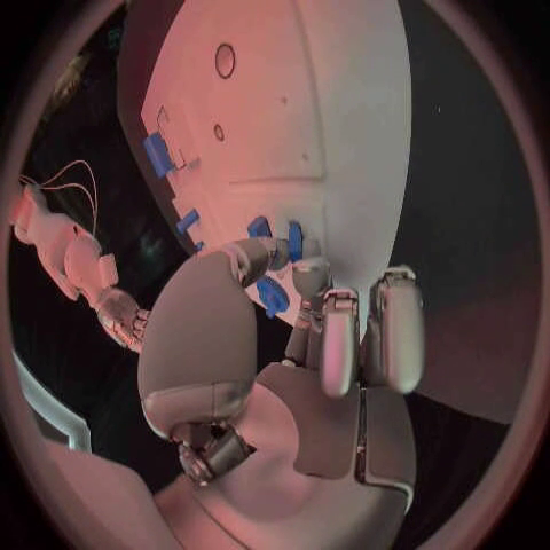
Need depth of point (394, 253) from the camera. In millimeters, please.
97 millimeters
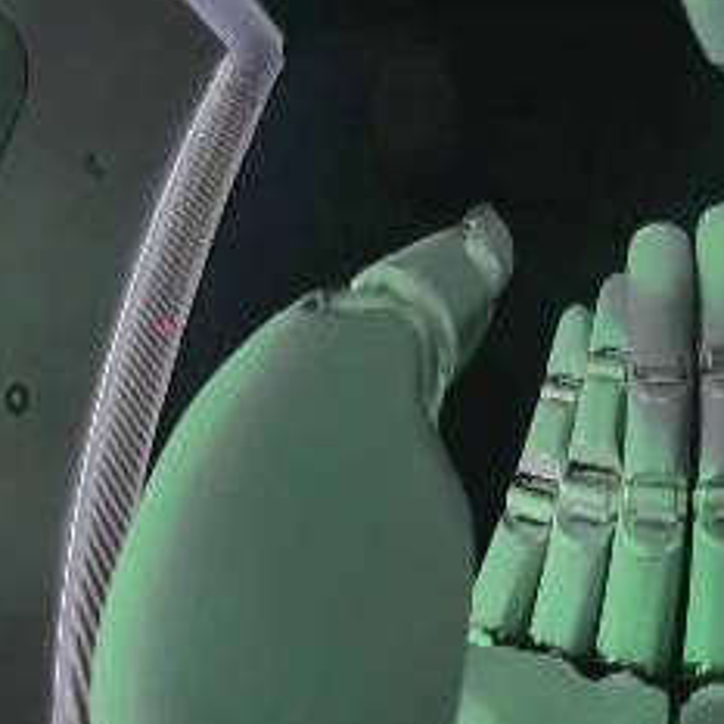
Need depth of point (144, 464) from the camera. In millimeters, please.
1154 millimeters
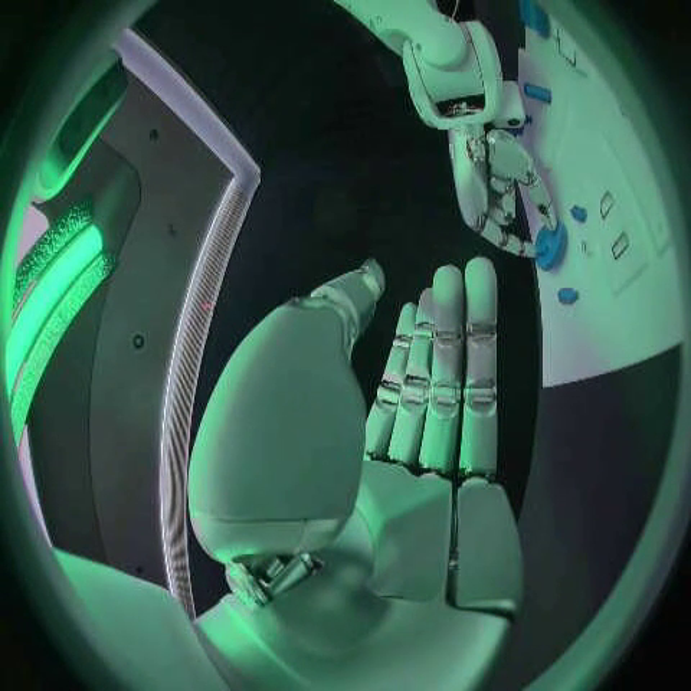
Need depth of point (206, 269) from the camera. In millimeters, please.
1028 millimeters
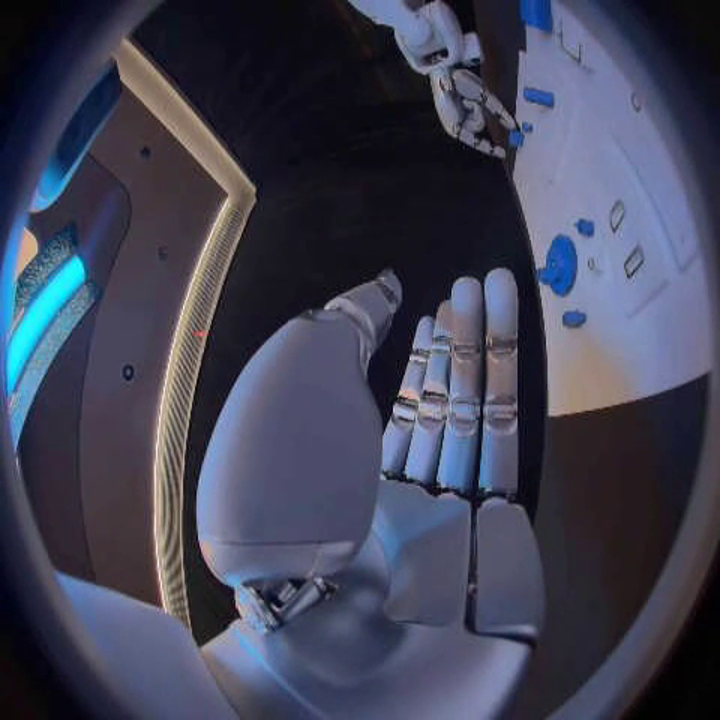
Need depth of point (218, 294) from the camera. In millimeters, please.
1090 millimeters
